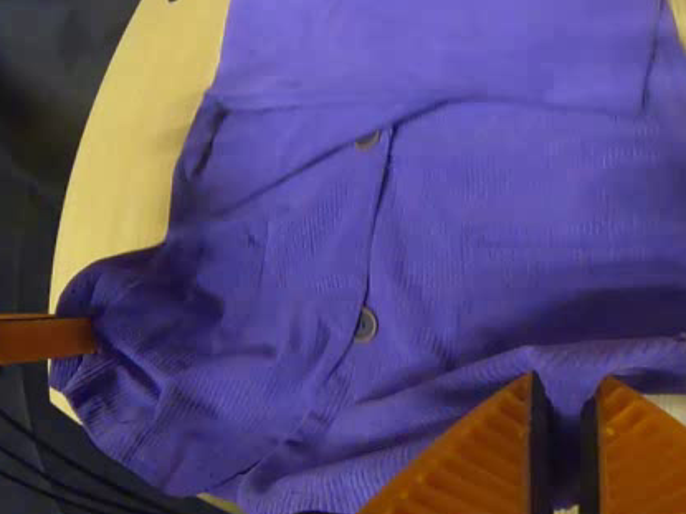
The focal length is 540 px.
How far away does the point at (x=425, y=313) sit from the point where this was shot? 27 centimeters
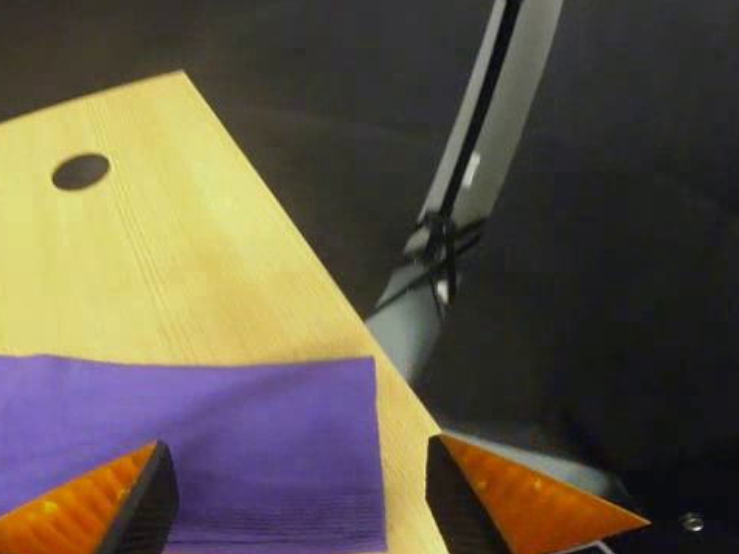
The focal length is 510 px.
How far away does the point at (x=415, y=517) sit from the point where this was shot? 24 centimeters
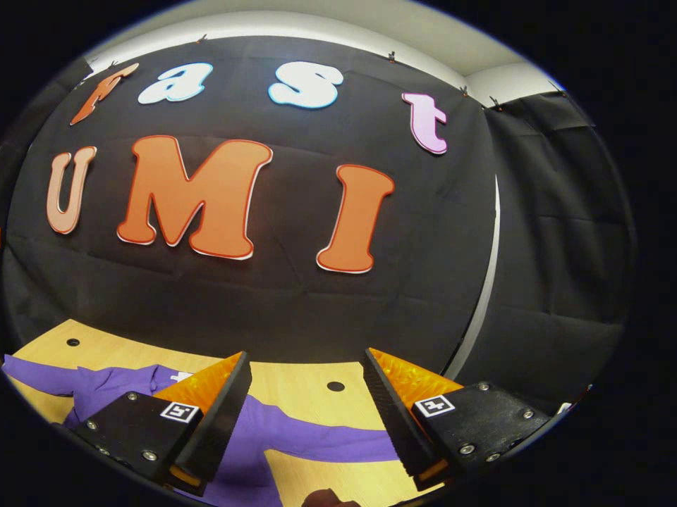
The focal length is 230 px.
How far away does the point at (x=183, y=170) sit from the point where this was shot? 38 centimeters
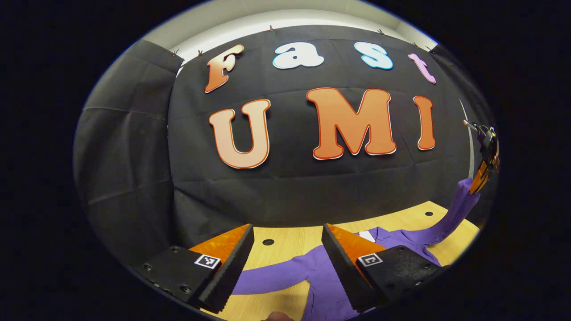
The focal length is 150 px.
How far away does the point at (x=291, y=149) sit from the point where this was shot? 59 centimeters
